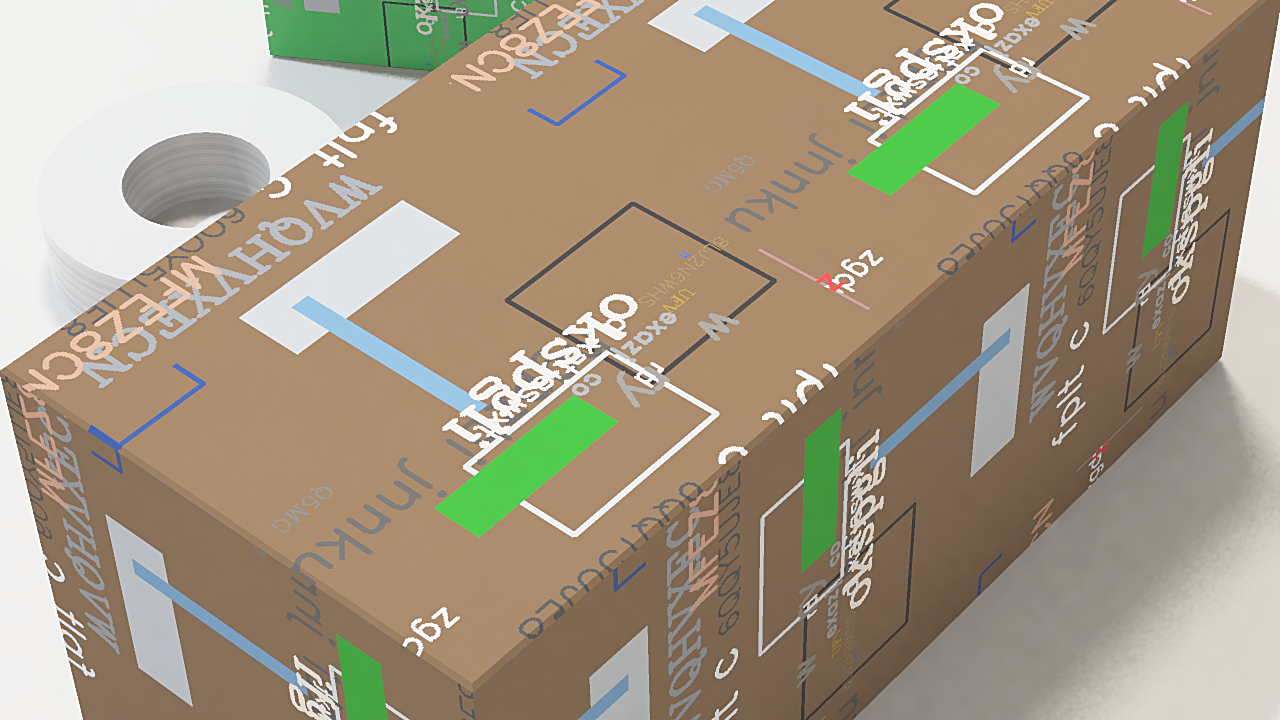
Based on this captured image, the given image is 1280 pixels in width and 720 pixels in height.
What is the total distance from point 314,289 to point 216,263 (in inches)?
0.72

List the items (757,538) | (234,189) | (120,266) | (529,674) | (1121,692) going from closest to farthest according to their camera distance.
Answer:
(529,674) < (757,538) < (1121,692) < (120,266) < (234,189)

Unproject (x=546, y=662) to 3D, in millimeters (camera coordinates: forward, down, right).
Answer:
(423, 45, -14)

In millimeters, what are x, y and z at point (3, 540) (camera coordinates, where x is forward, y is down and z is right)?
(564, 36, -126)

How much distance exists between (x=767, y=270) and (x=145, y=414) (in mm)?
104

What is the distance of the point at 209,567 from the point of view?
1.467ft

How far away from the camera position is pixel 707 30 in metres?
0.52

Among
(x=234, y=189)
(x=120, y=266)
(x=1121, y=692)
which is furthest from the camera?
(x=234, y=189)

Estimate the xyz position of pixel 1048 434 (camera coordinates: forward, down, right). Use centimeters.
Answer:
(53.8, 1.4, 7.7)

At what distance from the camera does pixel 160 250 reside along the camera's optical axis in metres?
0.60

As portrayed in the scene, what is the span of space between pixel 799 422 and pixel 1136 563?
12.7cm

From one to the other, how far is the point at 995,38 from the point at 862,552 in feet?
0.32

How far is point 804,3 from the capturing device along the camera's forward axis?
526 mm

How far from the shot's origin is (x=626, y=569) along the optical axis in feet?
1.41

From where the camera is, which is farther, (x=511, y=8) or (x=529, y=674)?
(x=511, y=8)

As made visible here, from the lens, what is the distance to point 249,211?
0.49 m

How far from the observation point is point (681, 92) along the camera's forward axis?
1.665 ft

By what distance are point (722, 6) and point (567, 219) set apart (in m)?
0.07

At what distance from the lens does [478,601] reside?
0.42 m

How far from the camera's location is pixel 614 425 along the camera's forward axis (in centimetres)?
44.7

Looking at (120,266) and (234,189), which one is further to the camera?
(234,189)

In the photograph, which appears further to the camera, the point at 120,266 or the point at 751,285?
the point at 120,266

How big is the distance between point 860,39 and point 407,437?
126 mm
